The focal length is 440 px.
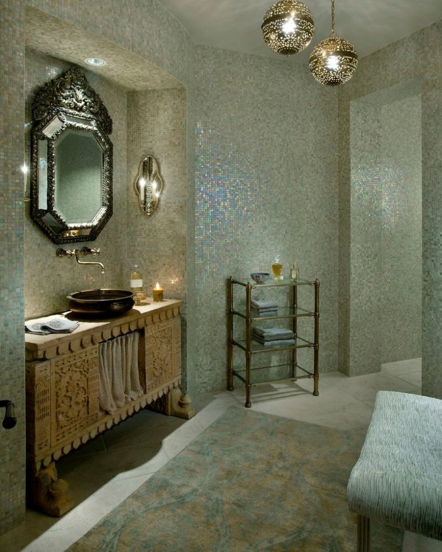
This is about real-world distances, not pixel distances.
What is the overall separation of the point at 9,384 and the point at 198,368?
1.94 meters

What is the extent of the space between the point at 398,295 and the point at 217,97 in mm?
2796

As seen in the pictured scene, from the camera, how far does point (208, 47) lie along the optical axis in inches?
147

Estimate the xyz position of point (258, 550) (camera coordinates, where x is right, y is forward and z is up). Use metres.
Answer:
(0.17, 2.02, -1.25)

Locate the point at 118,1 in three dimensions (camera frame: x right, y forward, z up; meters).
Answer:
(-0.63, 2.73, 1.69)

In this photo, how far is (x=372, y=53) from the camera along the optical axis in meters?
3.93

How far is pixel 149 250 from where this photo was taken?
3689 millimetres

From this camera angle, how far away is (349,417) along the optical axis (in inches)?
135

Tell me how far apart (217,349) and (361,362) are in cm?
149

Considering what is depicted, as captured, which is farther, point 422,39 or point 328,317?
point 328,317

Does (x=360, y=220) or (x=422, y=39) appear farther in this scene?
(x=360, y=220)

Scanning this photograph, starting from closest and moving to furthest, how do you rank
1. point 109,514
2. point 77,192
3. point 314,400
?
point 109,514
point 77,192
point 314,400

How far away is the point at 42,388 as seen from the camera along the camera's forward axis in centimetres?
229

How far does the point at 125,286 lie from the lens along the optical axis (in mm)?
3758

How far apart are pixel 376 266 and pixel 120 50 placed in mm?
2992

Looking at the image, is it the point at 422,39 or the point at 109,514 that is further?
the point at 422,39

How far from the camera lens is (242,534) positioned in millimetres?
2133

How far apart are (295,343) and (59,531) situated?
2360 mm

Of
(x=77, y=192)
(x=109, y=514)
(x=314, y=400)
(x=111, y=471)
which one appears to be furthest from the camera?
(x=314, y=400)

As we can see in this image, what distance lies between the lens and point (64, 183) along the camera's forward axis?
3.06 metres

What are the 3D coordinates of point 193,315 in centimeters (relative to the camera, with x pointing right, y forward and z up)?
(-24, 374, -34)

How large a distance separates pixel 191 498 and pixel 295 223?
2.62 m

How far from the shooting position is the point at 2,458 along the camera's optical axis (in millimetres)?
2125
